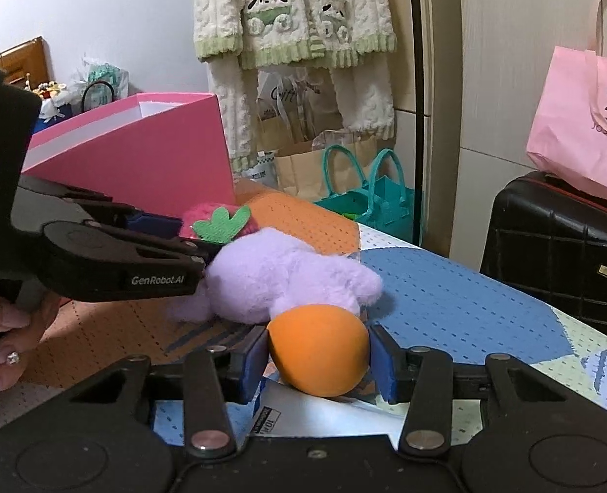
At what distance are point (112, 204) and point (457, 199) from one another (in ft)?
2.991

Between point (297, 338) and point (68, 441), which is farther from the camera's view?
point (297, 338)

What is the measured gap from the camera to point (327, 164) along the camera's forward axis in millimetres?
1027

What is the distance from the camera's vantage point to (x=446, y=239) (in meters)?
1.105

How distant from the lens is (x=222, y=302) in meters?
0.194

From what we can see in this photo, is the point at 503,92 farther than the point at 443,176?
No

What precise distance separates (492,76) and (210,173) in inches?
28.43

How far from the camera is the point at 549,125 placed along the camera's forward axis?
1.760 ft

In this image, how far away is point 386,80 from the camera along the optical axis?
1.037m

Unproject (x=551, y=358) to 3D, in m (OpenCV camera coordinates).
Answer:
(0.134, 0.060, 0.157)

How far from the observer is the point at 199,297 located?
0.658ft

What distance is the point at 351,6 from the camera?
0.843 metres

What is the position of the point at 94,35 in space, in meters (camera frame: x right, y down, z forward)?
(-0.801, -0.802, 1.039)

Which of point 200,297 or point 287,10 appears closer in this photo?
point 200,297

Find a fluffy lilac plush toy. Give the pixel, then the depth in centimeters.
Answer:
(283, 276), 19.2 centimeters

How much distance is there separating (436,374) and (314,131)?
4.678ft

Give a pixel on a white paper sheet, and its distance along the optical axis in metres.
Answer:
[322, 417], 0.131 metres

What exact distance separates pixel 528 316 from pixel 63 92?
1333 mm

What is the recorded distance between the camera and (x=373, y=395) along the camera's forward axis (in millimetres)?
157

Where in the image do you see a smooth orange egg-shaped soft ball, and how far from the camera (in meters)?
(319, 348), 0.127 meters
